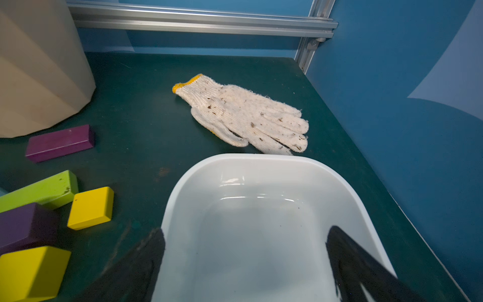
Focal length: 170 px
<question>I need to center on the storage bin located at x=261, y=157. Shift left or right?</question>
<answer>right</answer>
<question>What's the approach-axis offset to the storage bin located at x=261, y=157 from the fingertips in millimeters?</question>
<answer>83 millimetres</answer>
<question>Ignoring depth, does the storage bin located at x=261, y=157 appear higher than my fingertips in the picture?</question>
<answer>yes</answer>
